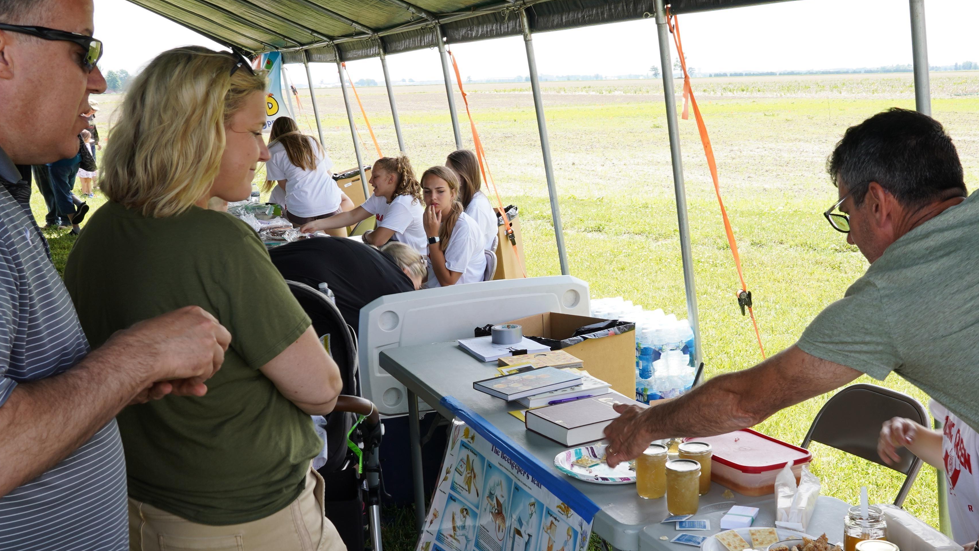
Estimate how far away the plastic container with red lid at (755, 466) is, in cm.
222.7
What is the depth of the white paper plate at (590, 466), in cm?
226.0
